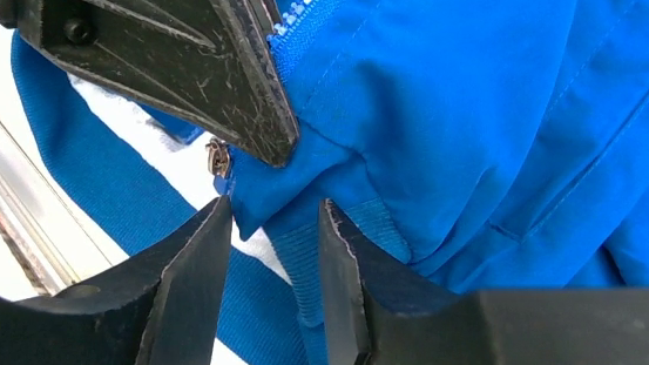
1. What distance along the pointing axis separates the jaws from the zipper teeth near column 277, row 38, in centimetres?
2.4 centimetres.
2. how far sideways is the zipper teeth near column 277, row 38 from the tool tip
Report lengths in centimetres.
0.2 centimetres to the right.
